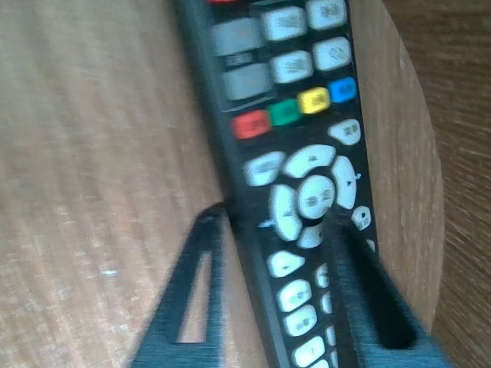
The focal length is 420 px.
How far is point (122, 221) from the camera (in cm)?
14.5
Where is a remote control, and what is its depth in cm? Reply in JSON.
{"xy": [269, 48], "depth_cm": 11.0}
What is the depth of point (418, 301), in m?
0.183
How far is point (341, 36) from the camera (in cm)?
11.8
